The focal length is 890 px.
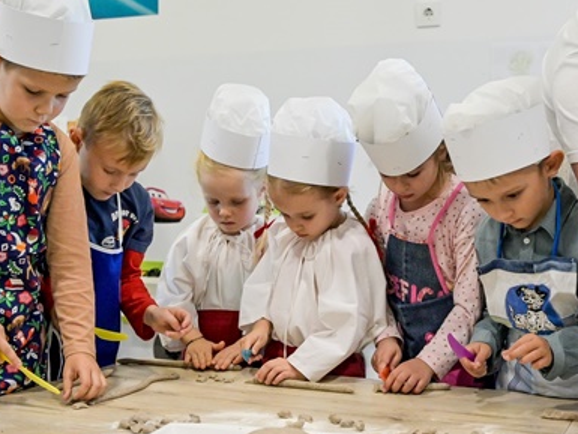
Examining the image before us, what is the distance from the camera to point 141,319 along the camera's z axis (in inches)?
85.3

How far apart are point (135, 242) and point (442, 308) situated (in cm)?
78

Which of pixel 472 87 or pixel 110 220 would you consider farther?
pixel 472 87

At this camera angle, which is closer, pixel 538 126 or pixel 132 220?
pixel 538 126

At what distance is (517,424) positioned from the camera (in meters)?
1.36

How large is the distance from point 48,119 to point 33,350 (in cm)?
45

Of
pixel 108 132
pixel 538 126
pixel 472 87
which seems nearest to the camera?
pixel 538 126

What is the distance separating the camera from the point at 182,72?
11.3ft

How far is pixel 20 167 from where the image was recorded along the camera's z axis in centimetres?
166

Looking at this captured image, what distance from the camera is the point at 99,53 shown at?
3578 millimetres

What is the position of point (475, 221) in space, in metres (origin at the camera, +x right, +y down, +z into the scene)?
(0.38, 0.01, 1.80)

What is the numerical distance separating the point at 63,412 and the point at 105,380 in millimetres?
173

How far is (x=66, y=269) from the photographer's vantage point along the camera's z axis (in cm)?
173

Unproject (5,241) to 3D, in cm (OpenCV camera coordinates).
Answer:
(-52, 4, 164)

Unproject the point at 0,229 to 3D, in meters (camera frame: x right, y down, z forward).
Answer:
(-0.53, 0.02, 1.63)

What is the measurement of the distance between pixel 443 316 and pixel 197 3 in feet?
6.55

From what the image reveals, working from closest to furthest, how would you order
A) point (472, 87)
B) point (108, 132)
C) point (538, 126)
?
point (538, 126)
point (108, 132)
point (472, 87)

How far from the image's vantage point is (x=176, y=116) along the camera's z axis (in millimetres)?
3432

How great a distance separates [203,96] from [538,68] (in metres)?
1.24

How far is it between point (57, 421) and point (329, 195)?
782 millimetres

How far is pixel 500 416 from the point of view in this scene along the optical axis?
141cm

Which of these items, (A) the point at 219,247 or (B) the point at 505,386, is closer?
(B) the point at 505,386

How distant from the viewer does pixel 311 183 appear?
188cm
